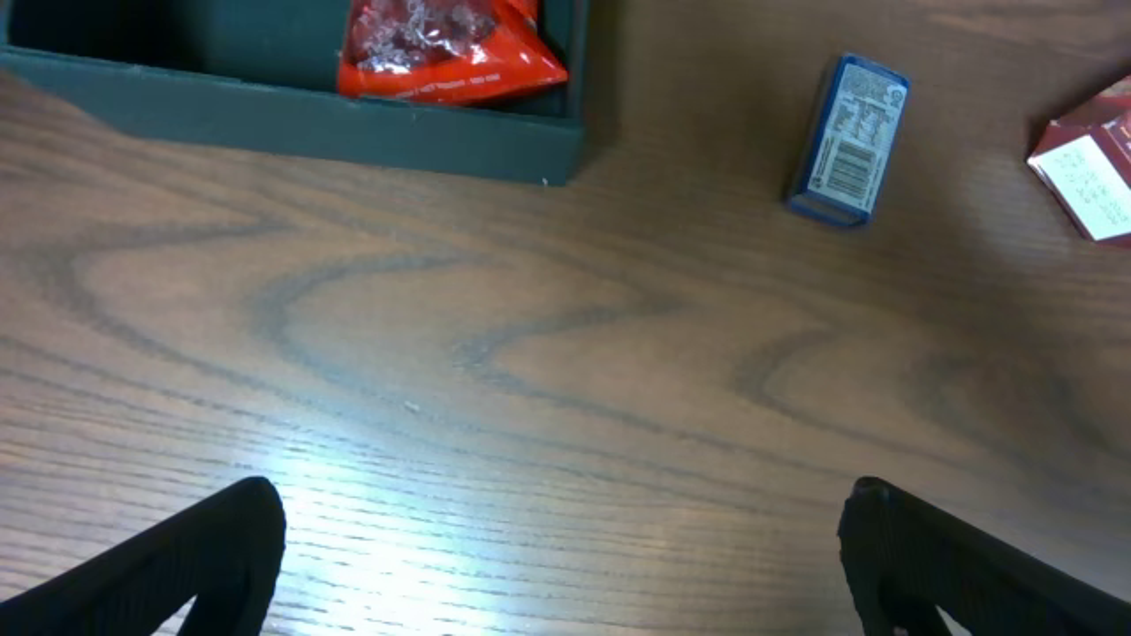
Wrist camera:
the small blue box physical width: 0.04 m
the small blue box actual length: 0.08 m
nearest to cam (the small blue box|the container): the container
